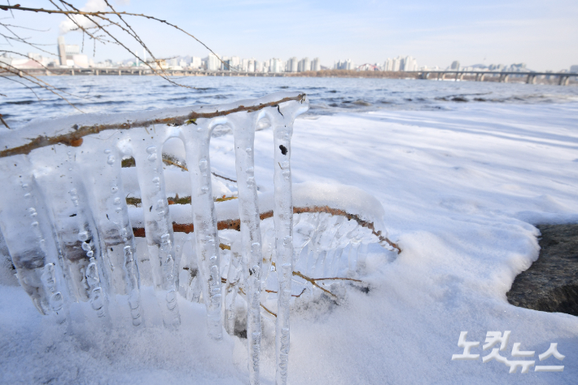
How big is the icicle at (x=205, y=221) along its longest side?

~24.9 cm

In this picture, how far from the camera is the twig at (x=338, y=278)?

~58.1 cm

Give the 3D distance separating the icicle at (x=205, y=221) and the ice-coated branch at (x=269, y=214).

~12.1 cm

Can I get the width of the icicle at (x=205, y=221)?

~2.4 cm

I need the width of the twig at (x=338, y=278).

~0.4 cm

